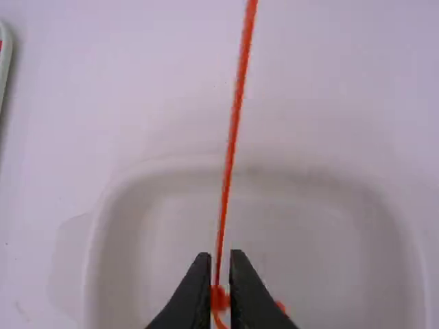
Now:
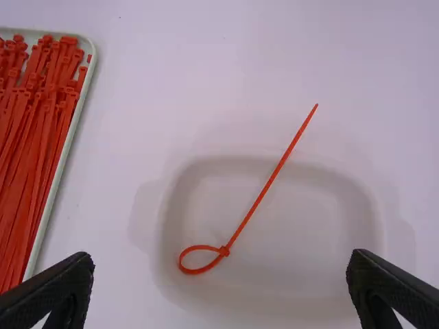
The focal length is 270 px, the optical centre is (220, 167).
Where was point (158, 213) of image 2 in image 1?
[86, 263]
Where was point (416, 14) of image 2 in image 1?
out of view
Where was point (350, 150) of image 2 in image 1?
[362, 141]
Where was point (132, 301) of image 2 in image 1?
out of view
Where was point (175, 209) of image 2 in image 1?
[118, 249]
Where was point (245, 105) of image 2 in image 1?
[211, 90]
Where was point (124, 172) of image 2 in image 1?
[59, 196]
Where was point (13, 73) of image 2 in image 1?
out of view
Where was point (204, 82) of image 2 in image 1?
[154, 62]
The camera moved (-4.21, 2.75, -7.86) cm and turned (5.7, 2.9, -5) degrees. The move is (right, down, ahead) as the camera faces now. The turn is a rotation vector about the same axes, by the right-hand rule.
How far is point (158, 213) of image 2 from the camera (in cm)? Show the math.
Match in image 1: (86, 263)
Lens distortion: small
Without the rotation = (86, 263) rotated by (-5.7, -2.9, 5) degrees = (53, 284)
Disparity in x = 53 - 158 = -105 px
Pixels from centre = 53 - 220 = -167 px
Depth = (focal length * move right - pixels from centre * move ahead) / disparity = (270 * (-4.21) - (-167) * (-7.86)) / (-105) = (-1136.7 - 1312.62) / (-105) = -2449.32 / (-105) = 23.3 cm
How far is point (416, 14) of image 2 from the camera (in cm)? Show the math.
Match in image 1: out of view, so can't triangulate
Depth by eye ~ 32.8 cm
